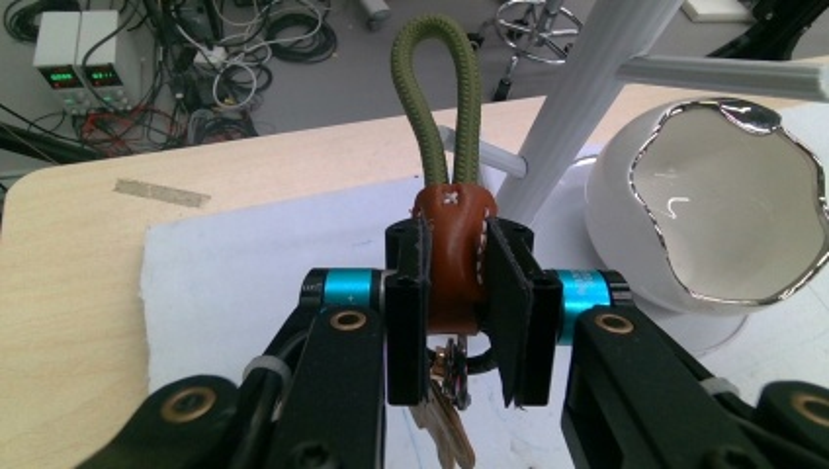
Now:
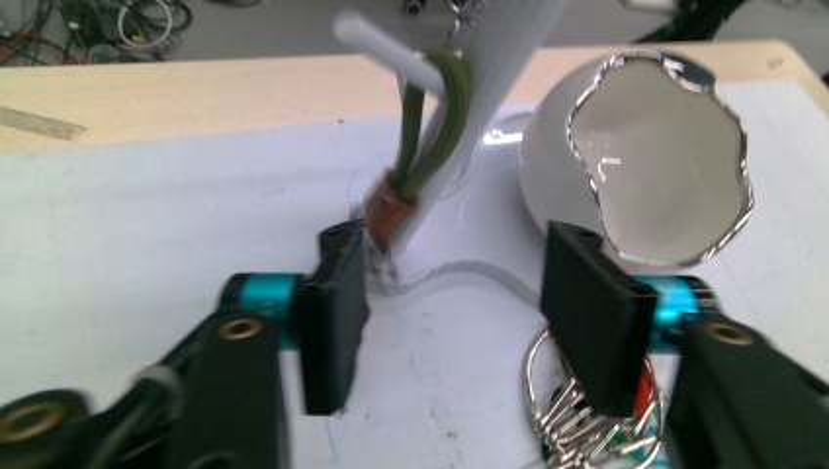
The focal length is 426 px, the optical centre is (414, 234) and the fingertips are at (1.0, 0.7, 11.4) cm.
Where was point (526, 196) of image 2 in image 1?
[592, 236]
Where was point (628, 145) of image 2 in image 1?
[696, 184]
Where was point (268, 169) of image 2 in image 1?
[357, 223]
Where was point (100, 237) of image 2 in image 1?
[227, 288]
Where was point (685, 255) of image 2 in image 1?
[763, 293]
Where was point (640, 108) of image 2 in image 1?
[705, 148]
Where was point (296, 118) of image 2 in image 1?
[377, 176]
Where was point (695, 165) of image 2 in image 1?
[768, 200]
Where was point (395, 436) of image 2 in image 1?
[480, 467]
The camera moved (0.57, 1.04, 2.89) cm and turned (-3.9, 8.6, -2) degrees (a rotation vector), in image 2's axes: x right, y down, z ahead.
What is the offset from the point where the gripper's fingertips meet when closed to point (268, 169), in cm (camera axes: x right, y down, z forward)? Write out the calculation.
Same point in image 1: (357, 223)
Lens distortion: small
Without the rotation = (357, 223) rotated by (3.9, -8.6, 2) degrees = (291, 190)
Disparity in x = 291 - 268 = 23 px
Pixels from centre = 291 - 414 = -123 px
Depth = (focal length * move right - pixels from centre * move ahead) / disparity = (426 * 0.57 - (-123) * 2.89) / 23 = (242.82 - (-355.47)) / 23 = 598.29 / 23 = 26.0 cm
Right of the camera = (x - centre x) * depth / focal length = (268 - 414) * 26.0 / 426 = -8.9 cm
Down from the camera = (y - centre y) * depth / focal length = (169 - 234) * 26.0 / 426 = -4.0 cm
From the fingertips = (right, down, depth) - fingertips = (-8.9, -4.0, 26.0) - (1.0, 0.7, 11.4) = (-9.9, -4.7, 14.6) cm
Between the fingers? no
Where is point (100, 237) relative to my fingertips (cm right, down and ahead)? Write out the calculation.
Same point in image 1: (227, 288)
Lens distortion: small
Without the rotation = (227, 288) rotated by (3.9, -8.6, 2) degrees = (145, 254)
Disparity in x = 145 - 100 = 45 px
Pixels from centre = 145 - 414 = -269 px
Depth = (focal length * move right - pixels from centre * move ahead) / disparity = (426 * 0.57 - (-269) * 2.89) / 45 = (242.82 - (-777.41)) / 45 = 1020.23 / 45 = 22.7 cm
Right of the camera: about -16.9 cm
Down from the camera: about 0.2 cm
From the fingertips = (right, down, depth) - fingertips = (-16.9, 0.2, 22.7) - (1.0, 0.7, 11.4) = (-17.9, -0.5, 11.3) cm
Between the fingers? no
